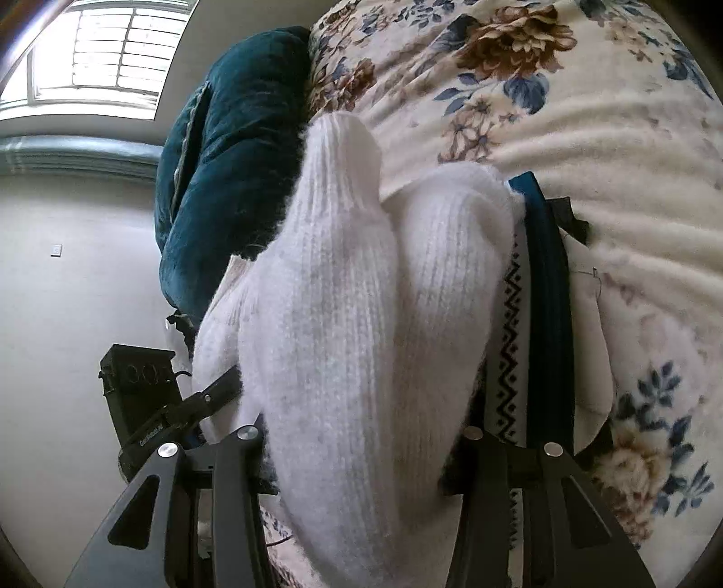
What distance is the spot at pixel (420, 411) from the camera at?

roughly 2.7 inches

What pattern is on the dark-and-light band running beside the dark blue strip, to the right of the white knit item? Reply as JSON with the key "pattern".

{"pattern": "zigzag"}

Quick one: depth of the spot at pixel (239, 140)?

roughly 14.0 inches

distance camera the point located at (226, 158)

roughly 13.7 inches

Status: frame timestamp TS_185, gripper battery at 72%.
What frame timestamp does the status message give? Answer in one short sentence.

The frame timestamp is TS_185.

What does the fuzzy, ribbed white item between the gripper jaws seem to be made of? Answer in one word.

Wool

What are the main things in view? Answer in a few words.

Bed, cushions, white knitwear, folded clothes, window, robot grippers

